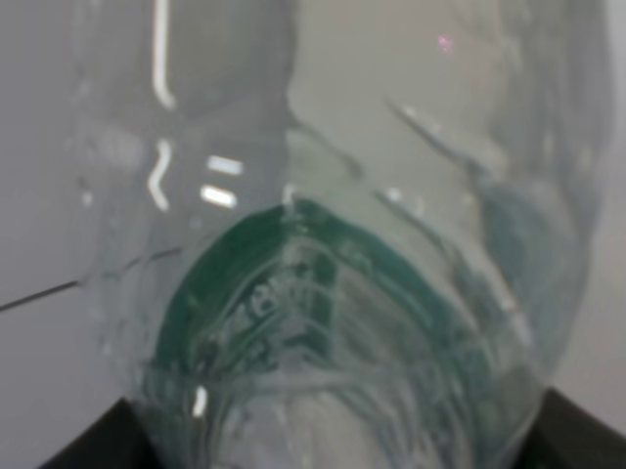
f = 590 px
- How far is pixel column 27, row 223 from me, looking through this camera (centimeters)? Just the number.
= 31.7
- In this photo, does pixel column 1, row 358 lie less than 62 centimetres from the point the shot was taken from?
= Yes
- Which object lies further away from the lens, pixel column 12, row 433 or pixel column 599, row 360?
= pixel column 12, row 433
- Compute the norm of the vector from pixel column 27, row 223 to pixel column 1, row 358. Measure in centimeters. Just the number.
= 7.3
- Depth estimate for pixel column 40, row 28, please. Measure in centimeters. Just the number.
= 29.9
